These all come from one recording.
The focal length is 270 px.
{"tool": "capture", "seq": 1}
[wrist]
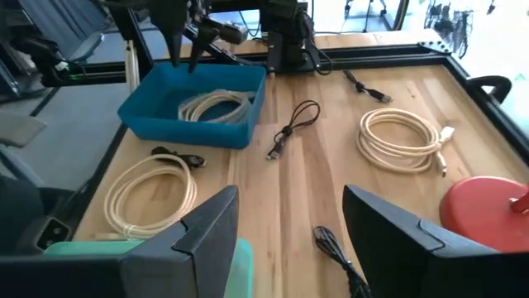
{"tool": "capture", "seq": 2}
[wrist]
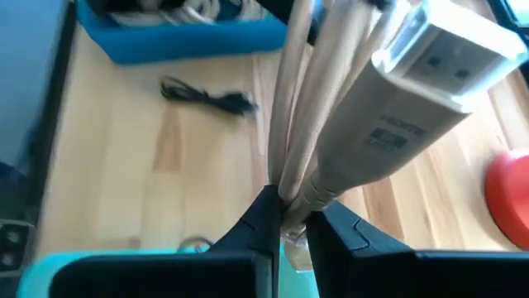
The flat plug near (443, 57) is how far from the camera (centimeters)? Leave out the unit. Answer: 4.1
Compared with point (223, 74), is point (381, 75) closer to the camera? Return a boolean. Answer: true
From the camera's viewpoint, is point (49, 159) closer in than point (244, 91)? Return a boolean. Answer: true
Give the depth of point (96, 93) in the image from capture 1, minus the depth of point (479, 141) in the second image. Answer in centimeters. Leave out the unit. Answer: 165.1
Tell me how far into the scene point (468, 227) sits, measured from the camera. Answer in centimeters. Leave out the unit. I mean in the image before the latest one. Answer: 34.1
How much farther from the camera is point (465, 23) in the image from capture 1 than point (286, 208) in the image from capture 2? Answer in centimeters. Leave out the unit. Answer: 183.9
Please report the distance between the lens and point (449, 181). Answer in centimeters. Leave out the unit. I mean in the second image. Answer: 37.0
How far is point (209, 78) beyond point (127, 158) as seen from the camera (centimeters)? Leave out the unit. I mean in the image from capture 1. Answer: 10.0
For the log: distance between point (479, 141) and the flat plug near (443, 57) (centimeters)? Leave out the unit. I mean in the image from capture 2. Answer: 46.9
